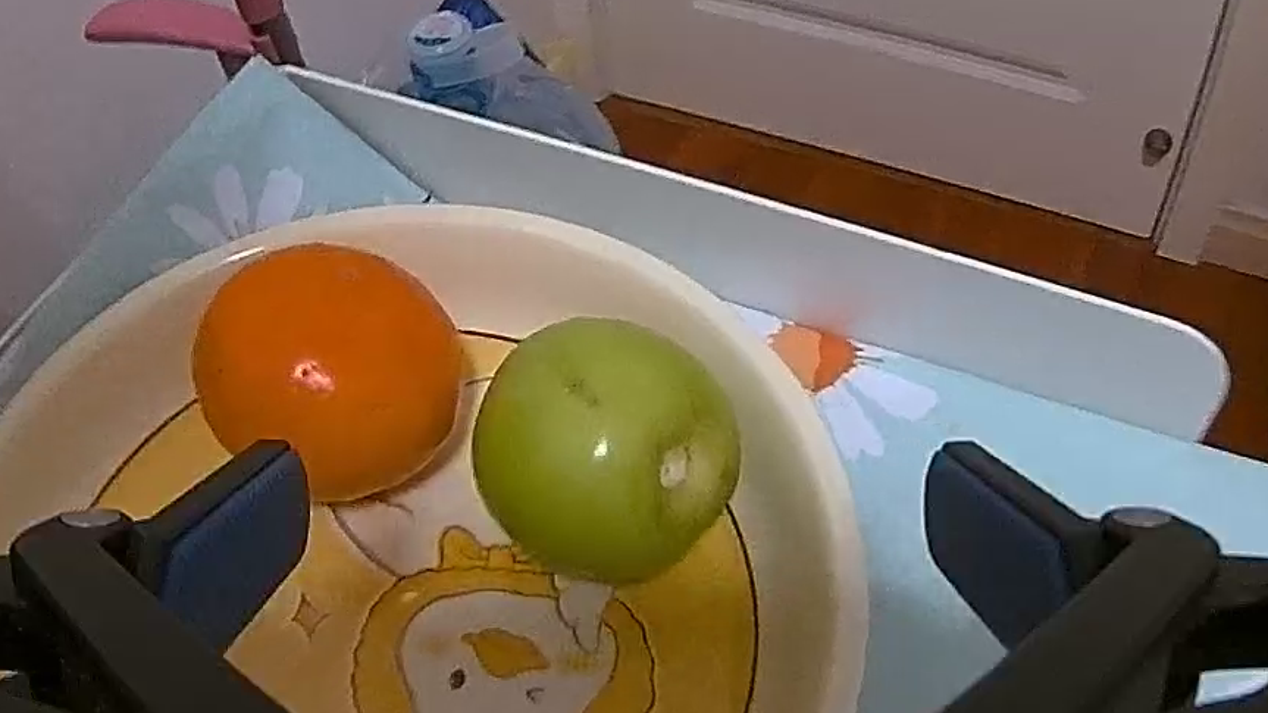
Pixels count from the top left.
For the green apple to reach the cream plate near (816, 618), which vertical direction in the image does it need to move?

down

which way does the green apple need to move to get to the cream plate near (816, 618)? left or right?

right

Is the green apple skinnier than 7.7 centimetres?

Yes

